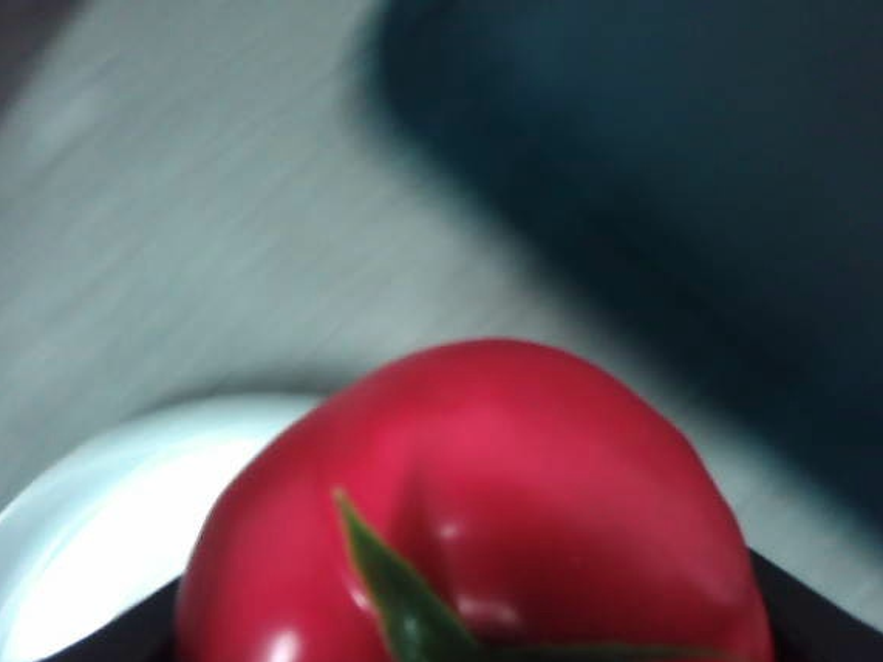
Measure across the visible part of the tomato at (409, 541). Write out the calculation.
Real span ≈ 6.2 cm
Opposite edges: (198, 541), (743, 541)
Apparent span = 743 - 198 = 545 px
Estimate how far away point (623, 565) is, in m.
0.069
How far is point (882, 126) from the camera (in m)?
0.180
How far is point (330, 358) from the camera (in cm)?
18.9
